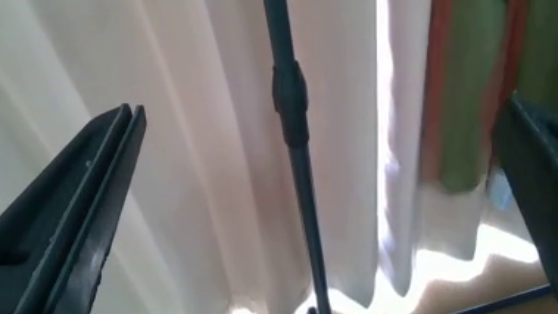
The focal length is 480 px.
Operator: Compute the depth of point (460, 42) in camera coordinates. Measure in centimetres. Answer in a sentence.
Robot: Point (460, 42) has a depth from the camera of 63.0 centimetres.
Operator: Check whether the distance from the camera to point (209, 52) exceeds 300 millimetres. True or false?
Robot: True
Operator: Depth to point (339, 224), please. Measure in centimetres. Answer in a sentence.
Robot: The camera sees point (339, 224) at a depth of 85.9 centimetres.
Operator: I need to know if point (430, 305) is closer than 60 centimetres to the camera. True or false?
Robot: False
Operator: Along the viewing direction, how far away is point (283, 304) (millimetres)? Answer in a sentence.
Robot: Seen from the camera, point (283, 304) lies at a depth of 1044 millimetres.
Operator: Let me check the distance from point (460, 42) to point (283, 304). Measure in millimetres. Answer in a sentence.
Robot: As the crow flies, point (460, 42) to point (283, 304) is 666 millimetres.
